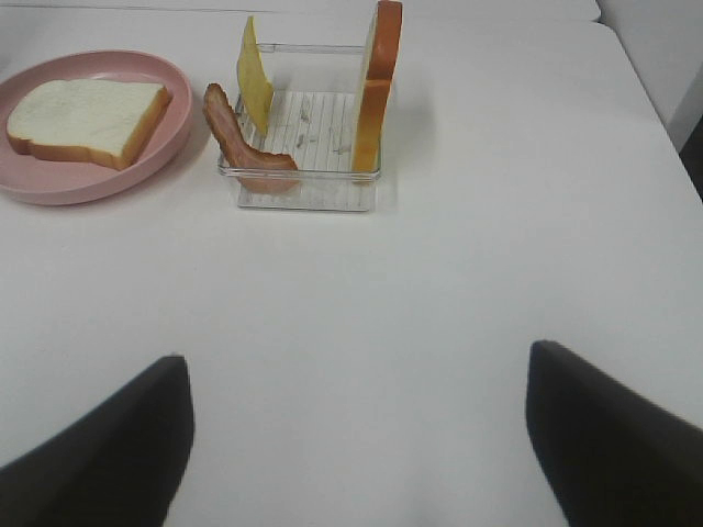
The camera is 34.9 cm above the table.
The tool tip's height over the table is 23.6 cm.
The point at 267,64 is 2.6 cm above the table.
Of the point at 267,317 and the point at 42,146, the point at 267,317 is lower.
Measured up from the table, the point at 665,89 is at 1.7 cm.
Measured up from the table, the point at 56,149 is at 1.8 cm.
